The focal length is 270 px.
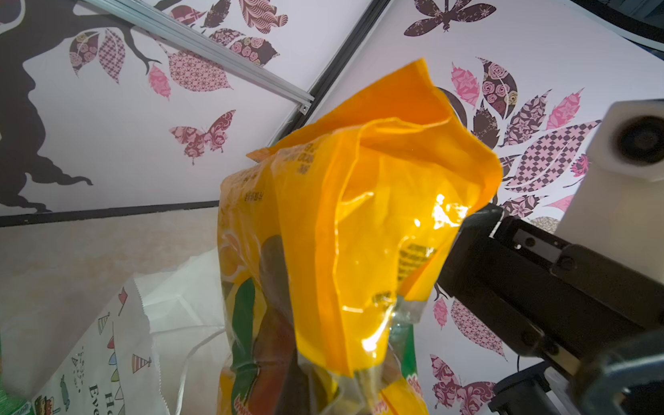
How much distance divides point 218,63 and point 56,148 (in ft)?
1.101

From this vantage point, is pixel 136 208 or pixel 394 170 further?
pixel 136 208

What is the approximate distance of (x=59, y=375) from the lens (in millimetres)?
310

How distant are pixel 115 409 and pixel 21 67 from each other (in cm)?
46.5

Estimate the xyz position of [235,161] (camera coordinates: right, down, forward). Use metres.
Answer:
(-0.320, -0.143, 0.864)

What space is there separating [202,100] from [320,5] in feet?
1.190

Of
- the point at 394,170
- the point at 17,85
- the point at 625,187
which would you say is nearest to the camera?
the point at 394,170

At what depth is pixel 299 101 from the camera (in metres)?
0.798

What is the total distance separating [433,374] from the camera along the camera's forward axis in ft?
2.569

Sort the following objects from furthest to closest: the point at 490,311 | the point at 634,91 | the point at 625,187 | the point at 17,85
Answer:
the point at 634,91, the point at 17,85, the point at 490,311, the point at 625,187

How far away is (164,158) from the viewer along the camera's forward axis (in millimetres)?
657

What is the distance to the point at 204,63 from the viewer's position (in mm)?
554

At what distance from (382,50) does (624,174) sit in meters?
0.759

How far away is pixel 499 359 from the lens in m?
0.704

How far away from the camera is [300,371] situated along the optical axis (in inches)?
2.97

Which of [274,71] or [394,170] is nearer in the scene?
[394,170]

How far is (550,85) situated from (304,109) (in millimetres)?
632

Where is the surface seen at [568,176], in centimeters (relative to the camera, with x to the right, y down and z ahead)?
(52.2, -6.4, 62.2)

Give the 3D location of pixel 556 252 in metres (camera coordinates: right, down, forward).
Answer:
(0.132, 0.025, 0.166)

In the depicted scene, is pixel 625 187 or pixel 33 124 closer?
pixel 625 187

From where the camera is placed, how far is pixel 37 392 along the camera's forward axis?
33.0 cm

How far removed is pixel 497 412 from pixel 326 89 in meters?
0.807

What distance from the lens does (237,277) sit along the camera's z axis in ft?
0.369
